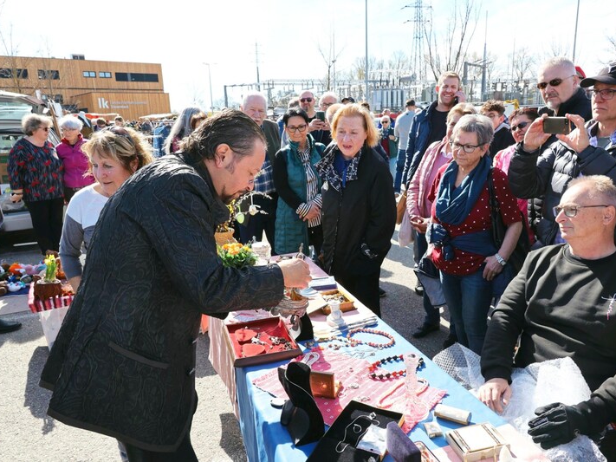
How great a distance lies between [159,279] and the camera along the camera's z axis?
1379 mm

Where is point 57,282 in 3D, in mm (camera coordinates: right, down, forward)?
(-1976, 404, 3513)

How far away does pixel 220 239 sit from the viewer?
3.28 meters

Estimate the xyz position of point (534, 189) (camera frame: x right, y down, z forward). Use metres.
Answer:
(1.38, -0.25, 2.61)

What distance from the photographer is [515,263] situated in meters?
2.80

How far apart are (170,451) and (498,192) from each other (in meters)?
2.30

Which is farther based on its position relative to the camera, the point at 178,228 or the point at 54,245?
the point at 54,245

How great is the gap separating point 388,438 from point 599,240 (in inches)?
53.9

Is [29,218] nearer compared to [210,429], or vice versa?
[210,429]

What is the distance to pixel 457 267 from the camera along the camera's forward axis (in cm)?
284

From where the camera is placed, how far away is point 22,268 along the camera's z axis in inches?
219

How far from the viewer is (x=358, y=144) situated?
3114 millimetres

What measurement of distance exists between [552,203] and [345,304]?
1.36 meters

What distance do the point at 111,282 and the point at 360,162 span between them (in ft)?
6.92

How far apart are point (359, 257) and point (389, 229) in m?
0.30

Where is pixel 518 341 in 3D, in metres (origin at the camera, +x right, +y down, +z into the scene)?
(1.10, 0.58, 2.25)

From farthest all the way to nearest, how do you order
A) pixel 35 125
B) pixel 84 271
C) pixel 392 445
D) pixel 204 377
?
1. pixel 35 125
2. pixel 204 377
3. pixel 84 271
4. pixel 392 445

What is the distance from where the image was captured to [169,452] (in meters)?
1.52

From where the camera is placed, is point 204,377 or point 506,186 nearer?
point 506,186

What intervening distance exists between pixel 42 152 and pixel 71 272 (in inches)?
153

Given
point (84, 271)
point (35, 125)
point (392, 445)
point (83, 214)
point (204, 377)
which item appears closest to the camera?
point (392, 445)

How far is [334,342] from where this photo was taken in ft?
7.03

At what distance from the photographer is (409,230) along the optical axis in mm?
4152
